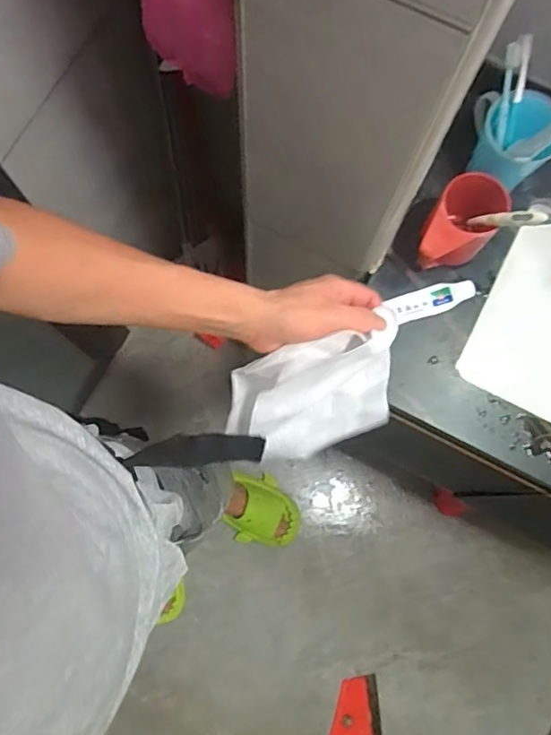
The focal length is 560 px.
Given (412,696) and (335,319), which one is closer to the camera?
(335,319)

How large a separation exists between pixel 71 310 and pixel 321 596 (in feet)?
3.87

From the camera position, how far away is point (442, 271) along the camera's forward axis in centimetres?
74.1

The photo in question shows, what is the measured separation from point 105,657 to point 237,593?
1067 mm

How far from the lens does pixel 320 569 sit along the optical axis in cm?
141.0

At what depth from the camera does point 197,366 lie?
1.51 meters

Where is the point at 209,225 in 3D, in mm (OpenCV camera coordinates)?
(-145, -310, 1235)

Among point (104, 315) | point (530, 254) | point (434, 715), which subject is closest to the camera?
point (104, 315)

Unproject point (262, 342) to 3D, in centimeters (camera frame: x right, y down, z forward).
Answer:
(-1.2, -2.2, 50.4)

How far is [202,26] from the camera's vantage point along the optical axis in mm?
495

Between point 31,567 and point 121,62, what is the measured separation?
0.88m

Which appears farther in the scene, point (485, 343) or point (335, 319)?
point (485, 343)

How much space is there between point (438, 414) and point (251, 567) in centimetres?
86.9

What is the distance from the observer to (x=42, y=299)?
16.51 inches

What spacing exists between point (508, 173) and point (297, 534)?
100.5 cm

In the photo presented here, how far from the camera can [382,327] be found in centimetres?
50.2

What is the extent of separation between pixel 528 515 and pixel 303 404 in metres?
0.81

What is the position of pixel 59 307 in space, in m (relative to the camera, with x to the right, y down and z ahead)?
(-0.165, -0.045, 0.429)

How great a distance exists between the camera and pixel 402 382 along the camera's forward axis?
720mm

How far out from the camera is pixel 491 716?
1.35 m

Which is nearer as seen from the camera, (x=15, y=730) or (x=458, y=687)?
(x=15, y=730)

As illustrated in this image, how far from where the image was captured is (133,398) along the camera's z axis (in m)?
1.51

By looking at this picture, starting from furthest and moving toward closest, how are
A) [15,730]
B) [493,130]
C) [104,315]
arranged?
[493,130]
[104,315]
[15,730]
